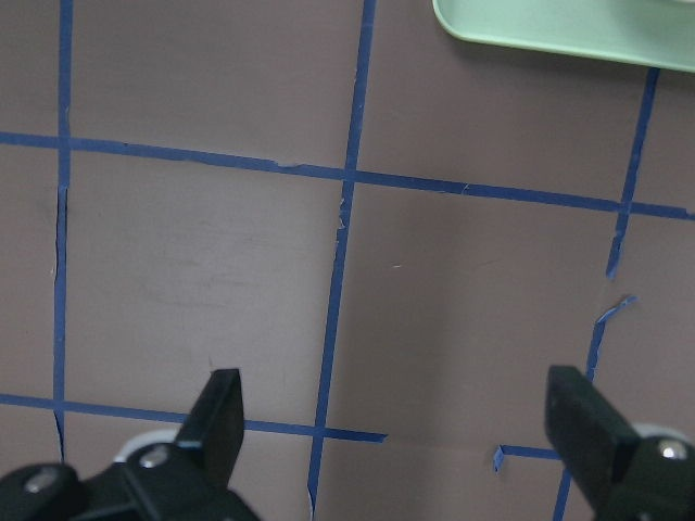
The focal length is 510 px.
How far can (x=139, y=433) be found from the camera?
461 millimetres

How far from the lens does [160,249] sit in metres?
0.430

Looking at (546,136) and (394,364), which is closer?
(546,136)

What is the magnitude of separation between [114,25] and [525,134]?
0.340 m

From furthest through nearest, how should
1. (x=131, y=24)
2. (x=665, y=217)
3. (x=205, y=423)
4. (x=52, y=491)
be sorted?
(x=665, y=217), (x=131, y=24), (x=205, y=423), (x=52, y=491)

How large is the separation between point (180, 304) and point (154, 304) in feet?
0.074

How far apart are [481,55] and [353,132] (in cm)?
11.9

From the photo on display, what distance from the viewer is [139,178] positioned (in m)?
0.420

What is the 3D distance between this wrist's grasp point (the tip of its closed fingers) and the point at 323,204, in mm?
283

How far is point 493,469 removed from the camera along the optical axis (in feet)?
1.554

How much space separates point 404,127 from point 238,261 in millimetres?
178

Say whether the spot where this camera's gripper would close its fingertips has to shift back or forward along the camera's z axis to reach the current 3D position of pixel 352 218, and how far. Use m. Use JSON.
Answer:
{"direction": "forward", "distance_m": 0.270}

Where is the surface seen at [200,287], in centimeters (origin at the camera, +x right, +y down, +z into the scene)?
(-13.4, 2.4, 43.6)

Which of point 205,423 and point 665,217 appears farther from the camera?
point 665,217

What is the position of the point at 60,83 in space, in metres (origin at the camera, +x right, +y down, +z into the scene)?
(-0.237, -0.141, 0.405)

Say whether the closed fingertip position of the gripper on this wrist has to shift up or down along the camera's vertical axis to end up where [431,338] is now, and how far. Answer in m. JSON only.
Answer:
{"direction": "down", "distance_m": 0.032}

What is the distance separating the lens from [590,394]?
124mm

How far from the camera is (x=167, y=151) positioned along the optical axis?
416 millimetres

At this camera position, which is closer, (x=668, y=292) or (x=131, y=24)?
(x=131, y=24)

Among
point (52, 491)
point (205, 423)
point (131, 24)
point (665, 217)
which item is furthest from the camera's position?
point (665, 217)

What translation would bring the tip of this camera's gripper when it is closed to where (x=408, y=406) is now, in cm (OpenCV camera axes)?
(3.6, 9.6, 30.2)

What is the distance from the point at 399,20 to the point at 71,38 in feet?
0.851

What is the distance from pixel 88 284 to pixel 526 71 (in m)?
0.406

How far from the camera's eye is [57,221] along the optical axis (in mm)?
425

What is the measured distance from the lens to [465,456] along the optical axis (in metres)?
0.471

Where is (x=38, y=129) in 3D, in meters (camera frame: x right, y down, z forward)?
(-0.259, -0.105, 0.412)

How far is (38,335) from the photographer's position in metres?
0.443
